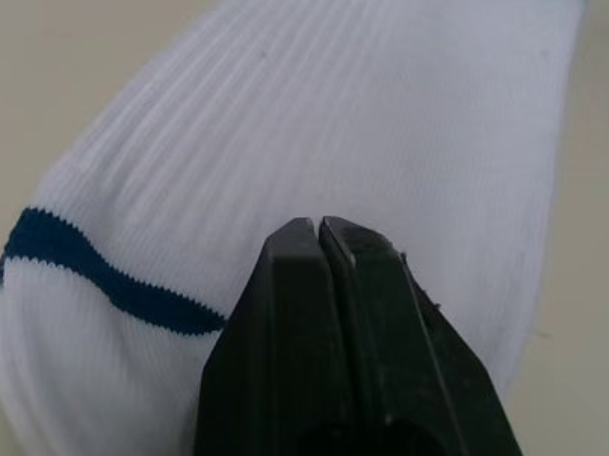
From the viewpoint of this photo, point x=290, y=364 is 2.4 inches away.
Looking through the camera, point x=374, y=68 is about 5.1 inches away.
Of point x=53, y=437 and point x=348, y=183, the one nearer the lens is point x=53, y=437.
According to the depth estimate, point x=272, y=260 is 2.9 inches from the camera.
